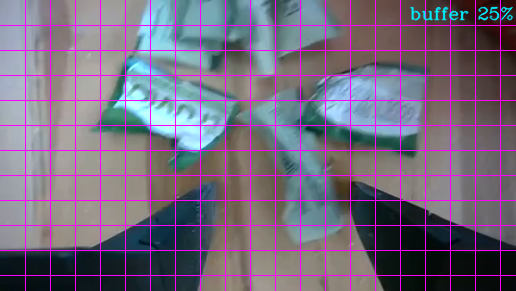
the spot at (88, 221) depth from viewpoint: 4.6 in
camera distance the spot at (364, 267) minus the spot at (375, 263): 0.9 in
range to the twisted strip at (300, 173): 4.2 in
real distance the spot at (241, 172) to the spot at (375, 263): 2.4 in
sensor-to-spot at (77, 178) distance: 4.6 in
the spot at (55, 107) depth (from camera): 4.6 in
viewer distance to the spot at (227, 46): 4.4 in
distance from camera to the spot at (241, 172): 4.4 in
